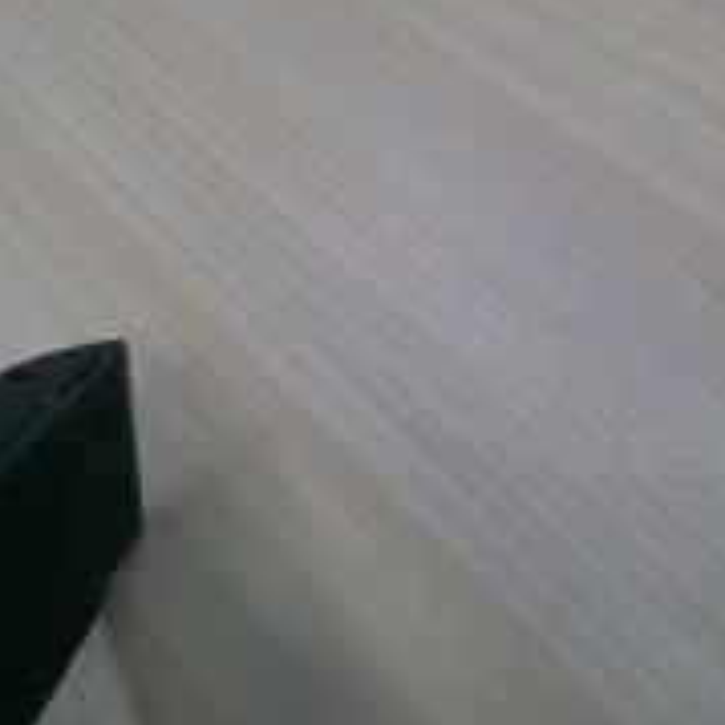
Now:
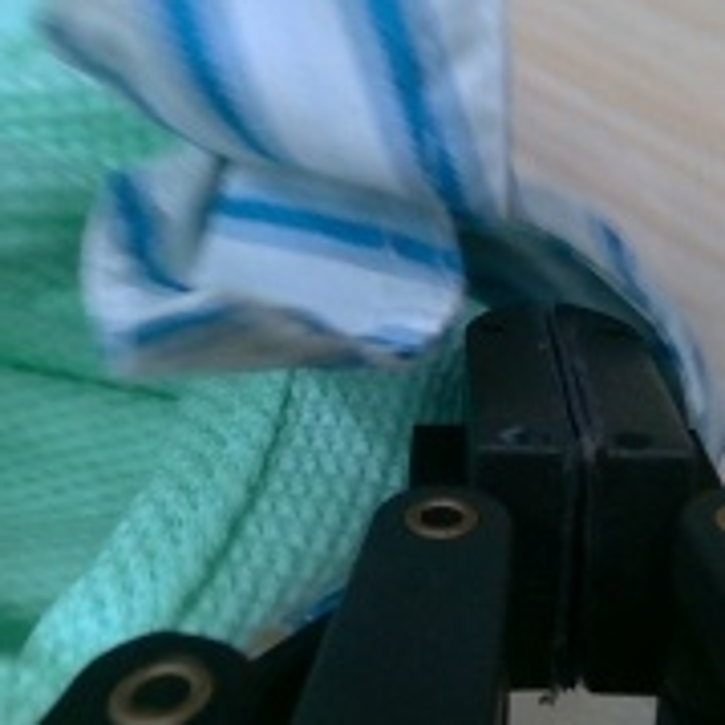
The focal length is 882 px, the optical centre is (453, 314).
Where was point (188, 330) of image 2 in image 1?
out of view
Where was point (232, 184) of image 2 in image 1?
out of view
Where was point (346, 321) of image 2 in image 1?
out of view
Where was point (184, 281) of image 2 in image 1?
out of view
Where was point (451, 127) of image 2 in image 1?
out of view
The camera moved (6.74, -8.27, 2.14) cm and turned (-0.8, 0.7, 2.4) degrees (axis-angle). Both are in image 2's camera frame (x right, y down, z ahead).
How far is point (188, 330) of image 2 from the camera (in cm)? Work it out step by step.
Match in image 1: out of view, so can't triangulate
Depth ≈ 9.0 cm
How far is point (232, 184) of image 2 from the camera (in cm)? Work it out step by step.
Match in image 1: out of view, so can't triangulate
Depth ≈ 9.2 cm
